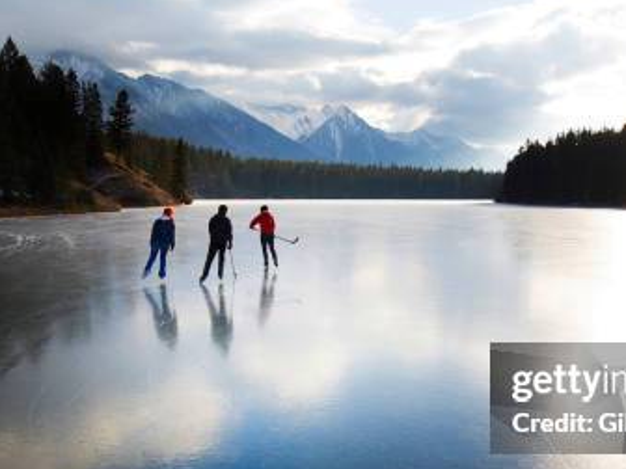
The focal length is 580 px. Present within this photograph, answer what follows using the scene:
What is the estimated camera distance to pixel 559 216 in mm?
64500

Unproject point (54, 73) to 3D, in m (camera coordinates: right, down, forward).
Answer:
(-33.21, -20.84, 82.51)

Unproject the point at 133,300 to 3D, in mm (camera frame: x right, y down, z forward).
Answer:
(-3832, 1485, 13110)

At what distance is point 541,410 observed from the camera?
6.13 m

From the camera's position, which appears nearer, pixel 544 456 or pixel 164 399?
pixel 544 456

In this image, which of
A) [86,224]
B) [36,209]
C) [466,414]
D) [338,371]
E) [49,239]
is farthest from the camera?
[36,209]

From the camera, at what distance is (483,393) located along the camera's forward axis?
6.54m

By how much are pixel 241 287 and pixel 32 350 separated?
6.49 meters

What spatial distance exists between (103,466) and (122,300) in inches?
330

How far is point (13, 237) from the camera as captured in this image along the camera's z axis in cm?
3163

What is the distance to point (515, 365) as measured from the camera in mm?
7508

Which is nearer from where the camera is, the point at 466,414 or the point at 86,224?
the point at 466,414

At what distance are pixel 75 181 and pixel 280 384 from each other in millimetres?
71490

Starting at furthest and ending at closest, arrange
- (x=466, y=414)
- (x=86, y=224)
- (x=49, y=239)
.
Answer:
(x=86, y=224), (x=49, y=239), (x=466, y=414)

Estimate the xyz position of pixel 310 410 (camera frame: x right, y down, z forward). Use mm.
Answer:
(-9, 1906, 6146)

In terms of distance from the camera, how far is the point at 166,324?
34.9ft

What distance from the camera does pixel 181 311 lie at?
11.8 meters

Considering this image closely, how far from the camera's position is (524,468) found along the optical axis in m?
4.70

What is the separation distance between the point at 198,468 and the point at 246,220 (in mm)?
48636

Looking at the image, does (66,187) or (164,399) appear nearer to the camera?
(164,399)

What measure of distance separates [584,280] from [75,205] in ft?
195

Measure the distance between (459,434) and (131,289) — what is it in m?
10.9

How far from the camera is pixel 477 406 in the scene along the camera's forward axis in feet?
20.2
